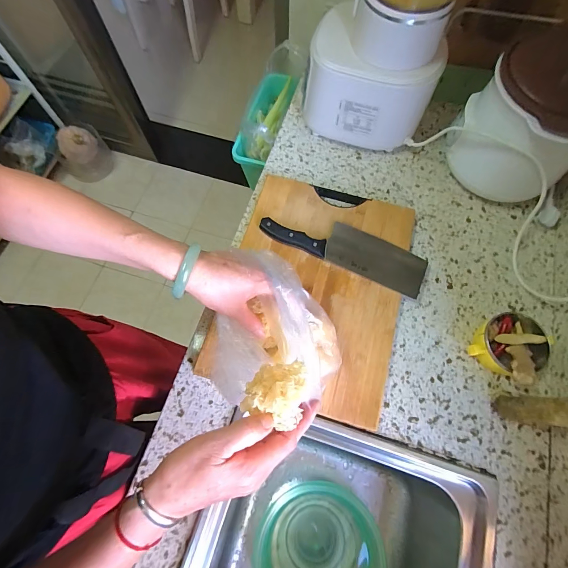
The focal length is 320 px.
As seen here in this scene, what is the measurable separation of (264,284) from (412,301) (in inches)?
12.57

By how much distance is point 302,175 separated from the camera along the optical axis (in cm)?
65.6

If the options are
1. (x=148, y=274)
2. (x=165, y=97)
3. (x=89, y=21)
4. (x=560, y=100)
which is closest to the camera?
(x=560, y=100)

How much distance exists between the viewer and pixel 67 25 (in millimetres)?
1111

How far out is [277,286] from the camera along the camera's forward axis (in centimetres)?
37.4

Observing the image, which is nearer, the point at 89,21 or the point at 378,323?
the point at 378,323

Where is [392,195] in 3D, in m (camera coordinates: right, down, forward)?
(0.217, -0.178, 0.640)

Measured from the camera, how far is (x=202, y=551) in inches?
17.59

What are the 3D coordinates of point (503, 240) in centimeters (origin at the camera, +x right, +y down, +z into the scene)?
(41.8, -8.2, 60.8)

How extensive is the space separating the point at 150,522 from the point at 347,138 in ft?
2.217

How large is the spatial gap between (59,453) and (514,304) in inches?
26.90

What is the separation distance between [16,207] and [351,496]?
0.663m

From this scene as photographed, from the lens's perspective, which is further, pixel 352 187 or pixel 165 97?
pixel 165 97

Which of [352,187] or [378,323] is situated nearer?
[378,323]

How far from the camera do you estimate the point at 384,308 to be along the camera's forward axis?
0.532 metres

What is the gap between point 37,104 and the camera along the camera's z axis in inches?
55.97

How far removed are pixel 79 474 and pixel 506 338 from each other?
0.598 metres

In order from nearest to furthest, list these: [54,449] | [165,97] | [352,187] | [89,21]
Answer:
[54,449] → [352,187] → [89,21] → [165,97]

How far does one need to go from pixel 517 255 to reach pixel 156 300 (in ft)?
4.295

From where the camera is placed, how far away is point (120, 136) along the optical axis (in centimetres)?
154.5

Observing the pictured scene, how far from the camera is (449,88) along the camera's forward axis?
0.723 metres

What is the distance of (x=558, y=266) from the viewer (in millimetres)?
580

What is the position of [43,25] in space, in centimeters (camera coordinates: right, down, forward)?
(-85.2, -91.4, 113.1)
